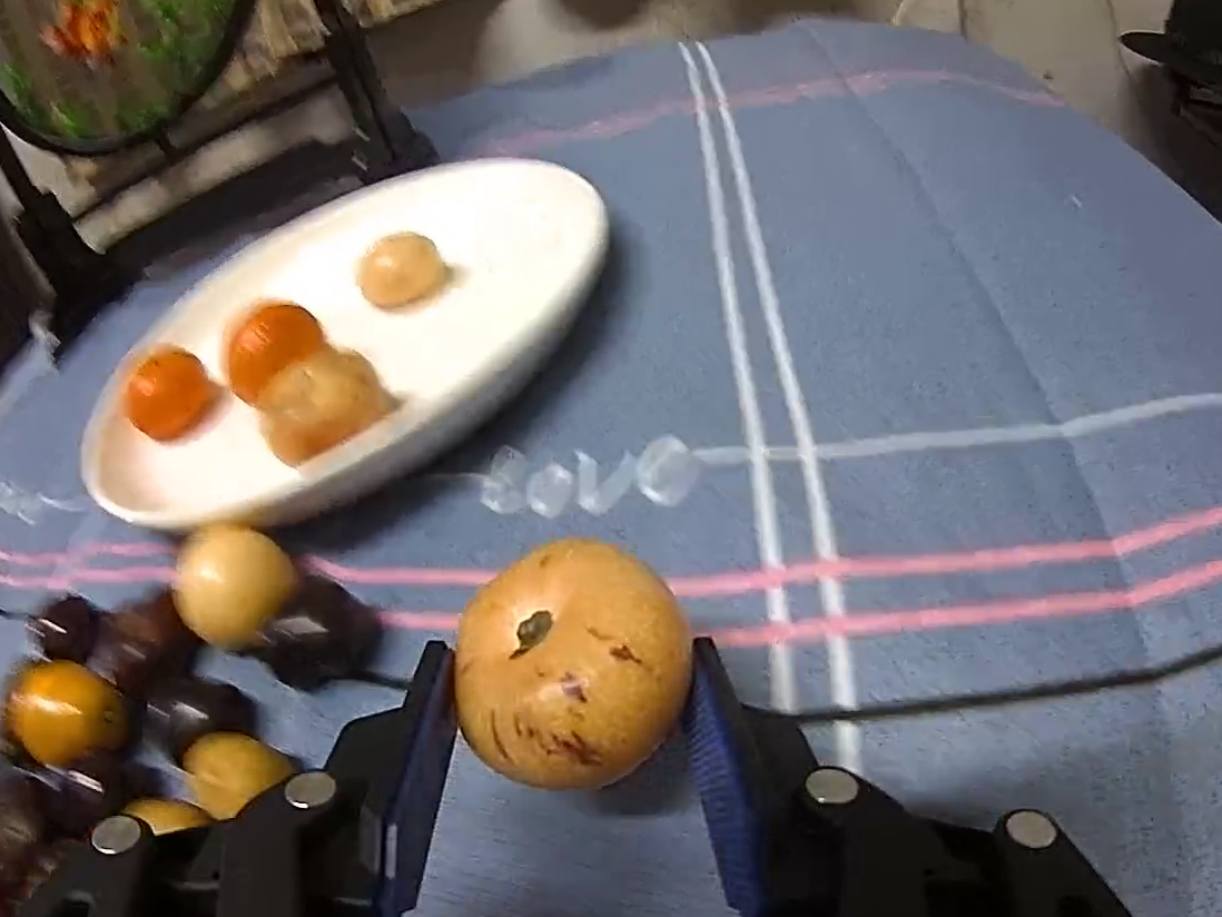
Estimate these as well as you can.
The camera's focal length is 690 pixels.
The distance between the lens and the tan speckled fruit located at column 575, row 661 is 10.3 cm.
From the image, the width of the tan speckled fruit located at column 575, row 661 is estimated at 4.0 cm.
